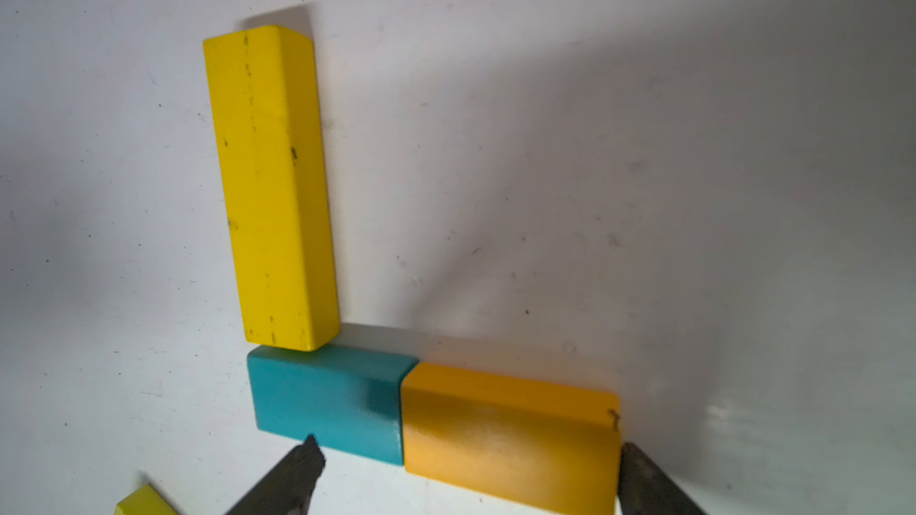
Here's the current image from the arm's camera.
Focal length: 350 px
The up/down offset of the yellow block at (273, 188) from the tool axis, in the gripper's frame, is 6 cm up.
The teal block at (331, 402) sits 5 cm from the gripper's fingertips.
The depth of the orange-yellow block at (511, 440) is 10 cm.
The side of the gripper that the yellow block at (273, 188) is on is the left.
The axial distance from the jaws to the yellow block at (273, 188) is 4 cm.
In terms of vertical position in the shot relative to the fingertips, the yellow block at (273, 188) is further up.
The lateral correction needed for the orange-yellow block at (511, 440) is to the right.
